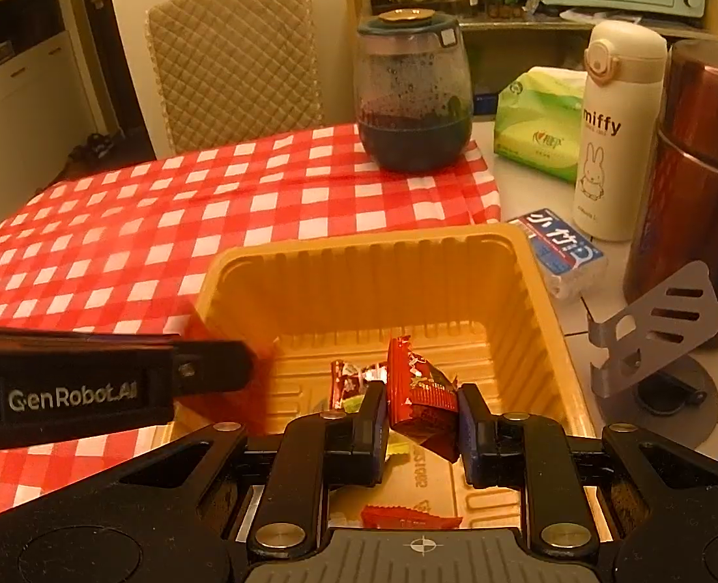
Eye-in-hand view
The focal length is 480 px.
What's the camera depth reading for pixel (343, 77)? That's 1.30 meters.
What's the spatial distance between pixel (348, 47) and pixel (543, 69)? Estimated: 0.93 meters.
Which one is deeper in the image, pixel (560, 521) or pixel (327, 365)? Pixel (327, 365).
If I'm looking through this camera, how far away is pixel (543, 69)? It's roughly 0.47 meters from the lens.
